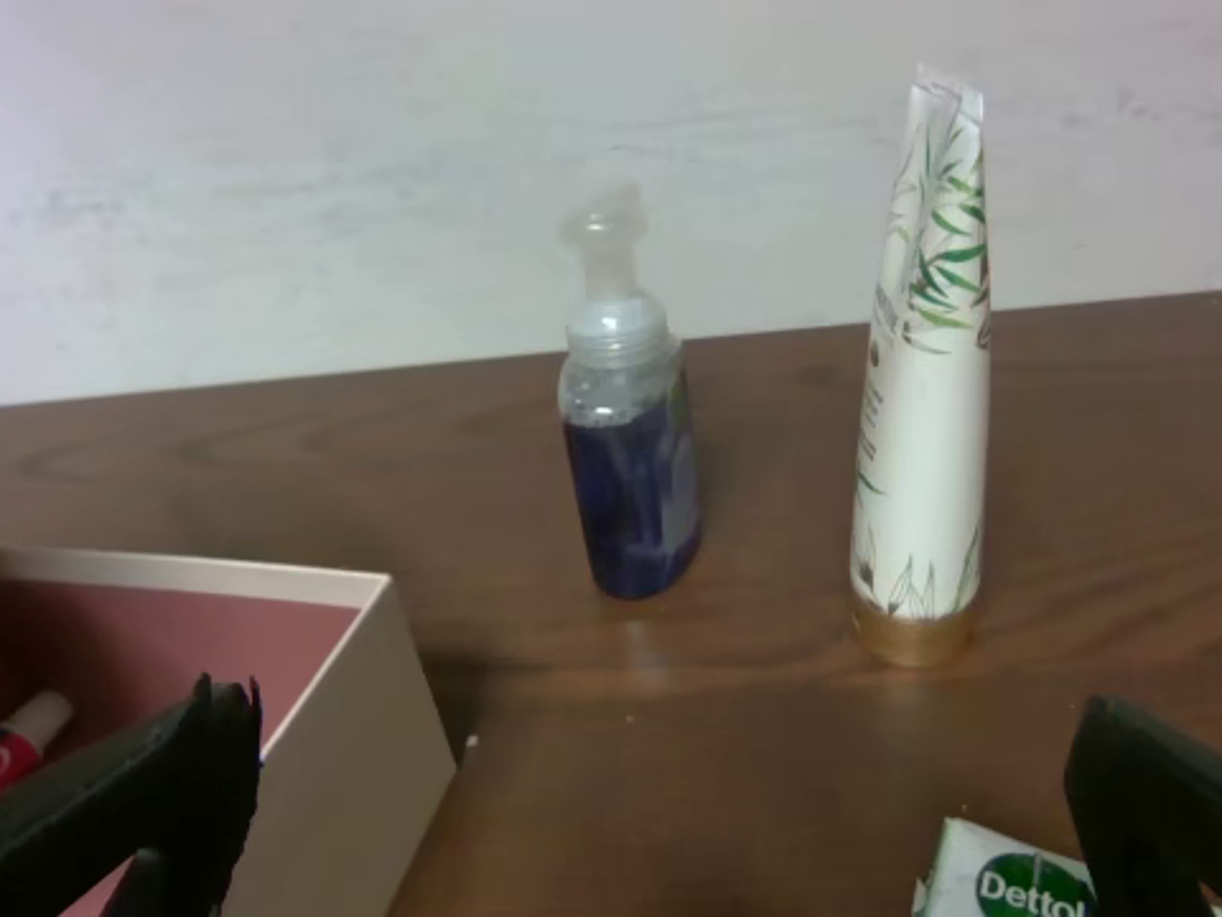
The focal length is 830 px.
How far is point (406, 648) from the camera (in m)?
0.260
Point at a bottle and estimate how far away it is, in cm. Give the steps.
Pixel: (625, 393)
Edges: (558, 400), (684, 386)
Span in pixels = √((684 − 558)² + (400 − 386)²) = 127 px
Actual span ≈ 5.4 cm
Depth = focal length × actual span ÷ span in pixels = 830 × 5.4 ÷ 127 = 35.3 cm
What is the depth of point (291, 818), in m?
0.202
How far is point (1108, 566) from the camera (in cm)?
35.9
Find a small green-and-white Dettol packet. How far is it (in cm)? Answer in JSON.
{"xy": [999, 877], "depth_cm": 21.6}
